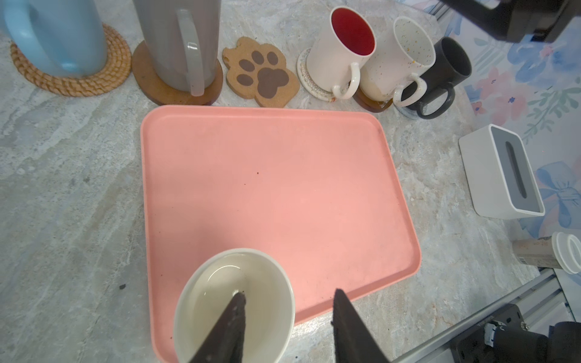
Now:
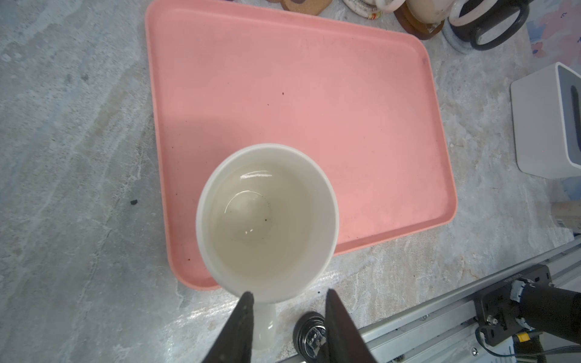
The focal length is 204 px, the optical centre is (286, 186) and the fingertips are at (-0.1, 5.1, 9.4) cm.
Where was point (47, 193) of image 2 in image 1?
[44, 287]
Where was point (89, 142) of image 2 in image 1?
[85, 235]
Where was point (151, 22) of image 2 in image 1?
[145, 128]
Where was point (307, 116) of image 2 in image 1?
[280, 189]
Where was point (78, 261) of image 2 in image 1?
[66, 351]
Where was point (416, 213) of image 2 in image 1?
[385, 267]
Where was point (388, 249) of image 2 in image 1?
[361, 305]
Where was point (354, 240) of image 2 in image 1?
[328, 300]
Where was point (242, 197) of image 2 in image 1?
[221, 273]
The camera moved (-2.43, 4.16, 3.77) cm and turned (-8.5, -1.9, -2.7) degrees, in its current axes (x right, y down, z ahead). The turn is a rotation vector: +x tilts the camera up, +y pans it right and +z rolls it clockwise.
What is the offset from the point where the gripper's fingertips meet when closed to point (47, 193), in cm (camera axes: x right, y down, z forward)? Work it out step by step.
Same point in image 1: (44, 287)
Lens distortion: small, but non-square pixels can throw off triangulation
Depth by eye ≈ 16.4 cm
Right of the camera = (x − centre x) × depth ÷ focal length = (47 − 286) × 16.4 ÷ 204 = -19.2 cm
Down from the camera = (y − centre y) × depth ÷ focal length = (193 − 186) × 16.4 ÷ 204 = 0.6 cm
Offset = (right, down, depth) − fingertips = (-19.2, 0.6, 16.4) − (-0.1, 5.1, 9.4) = (-19.1, -4.5, 7.0) cm
Would the fingertips close on that exact spot? no
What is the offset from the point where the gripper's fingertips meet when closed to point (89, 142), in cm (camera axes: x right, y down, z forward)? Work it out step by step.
Same point in image 1: (85, 235)
Lens distortion: small, but non-square pixels can throw off triangulation
Depth by eye ≈ 17.6 cm
Right of the camera ≈ -17.0 cm
Down from the camera ≈ -3.6 cm
Offset = (right, down, depth) − fingertips = (-17.0, -3.6, 17.6) − (-0.1, 5.1, 9.4) = (-16.9, -8.7, 8.2) cm
Would the fingertips close on that exact spot? no
